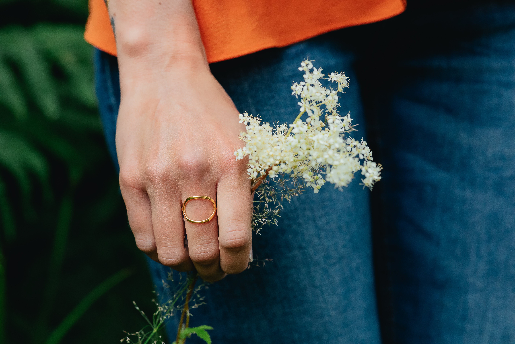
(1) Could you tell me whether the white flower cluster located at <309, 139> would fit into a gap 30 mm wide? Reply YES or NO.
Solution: NO
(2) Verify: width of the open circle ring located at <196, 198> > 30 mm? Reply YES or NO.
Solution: NO
